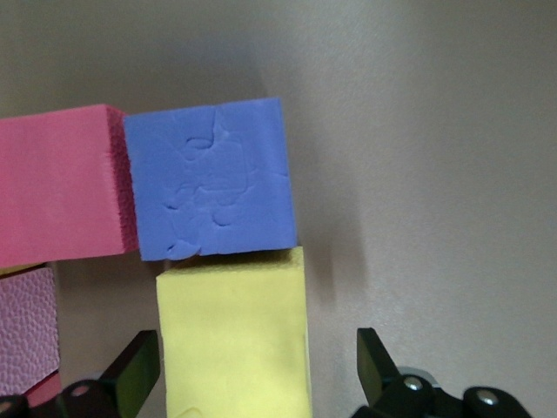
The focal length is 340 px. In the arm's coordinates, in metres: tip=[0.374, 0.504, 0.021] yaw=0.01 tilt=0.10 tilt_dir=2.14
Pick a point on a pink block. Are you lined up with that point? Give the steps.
Pink block: pixel (26, 331)
Spot straight below the gripper: (258, 332)
Error right in the picture ≈ -0.124 m
Error up in the picture ≈ -0.003 m
Picture right, in the arm's axes = (cos(yaw), sin(yaw)) = (cos(0.01), sin(0.01)) = (1.000, 0.010)
Picture up, in the arm's axes = (-sin(yaw), cos(yaw)) = (-0.010, 1.000)
Move = error right · picture right + error up · picture up = -0.124 · (1.000, 0.010) + (-0.003) · (-0.010, 1.000) = (-0.124, -0.004) m
Target = tip + move = (0.374, 0.504) + (-0.124, -0.004) = (0.250, 0.500) m
Length of the move = √((-0.124)² + (-0.004)²) = 0.124 m
Lined up (within 0.02 m)? 0.124 ≥ 0.02, so no
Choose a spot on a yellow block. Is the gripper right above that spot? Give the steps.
Yellow block: pixel (235, 336)
Spot straight below the gripper: (258, 332)
Error right in the picture ≈ -0.006 m
Error up in the picture ≈ 0.010 m
Picture right, in the arm's axes = (cos(yaw), sin(yaw)) = (cos(0.01), sin(0.01)) = (1.000, 0.010)
Picture up, in the arm's axes = (-sin(yaw), cos(yaw)) = (-0.010, 1.000)
Move = error right · picture right + error up · picture up = -0.006 · (1.000, 0.010) + 0.010 · (-0.010, 1.000) = (-0.006, 0.010) m
Target = tip + move = (0.374, 0.504) + (-0.006, 0.010) = (0.368, 0.514) m
Length of the move = √((-0.006)² + 0.010²) = 0.012 m
Lined up (within 0.02 m)? 0.012 < 0.02, so yes
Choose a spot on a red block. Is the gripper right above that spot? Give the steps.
Red block: pixel (57, 197)
Spot straight below the gripper: (258, 332)
Error right in the picture ≈ -0.077 m
Error up in the picture ≈ 0.067 m
Picture right, in the arm's axes = (cos(yaw), sin(yaw)) = (cos(0.01), sin(0.01)) = (1.000, 0.010)
Picture up, in the arm's axes = (-sin(yaw), cos(yaw)) = (-0.010, 1.000)
Move = error right · picture right + error up · picture up = -0.077 · (1.000, 0.010) + 0.067 · (-0.010, 1.000) = (-0.078, 0.066) m
Target = tip + move = (0.374, 0.504) + (-0.078, 0.066) = (0.296, 0.570) m
Length of the move = √((-0.078)² + 0.066²) = 0.102 m
Lined up (within 0.02 m)? 0.102 ≥ 0.02, so no
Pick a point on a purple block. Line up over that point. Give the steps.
Purple block: pixel (210, 178)
Spot straight below the gripper: (258, 332)
Error right in the picture ≈ -0.015 m
Error up in the picture ≈ 0.073 m
Picture right, in the arm's axes = (cos(yaw), sin(yaw)) = (cos(0.01), sin(0.01)) = (1.000, 0.010)
Picture up, in the arm's axes = (-sin(yaw), cos(yaw)) = (-0.010, 1.000)
Move = error right · picture right + error up · picture up = -0.015 · (1.000, 0.010) + 0.073 · (-0.010, 1.000) = (-0.016, 0.073) m
Target = tip + move = (0.374, 0.504) + (-0.016, 0.073) = (0.358, 0.577) m
Length of the move = √((-0.016)² + 0.073²) = 0.075 m
Lined up to begin with (within 0.02 m)? 0.075 ≥ 0.02, so no
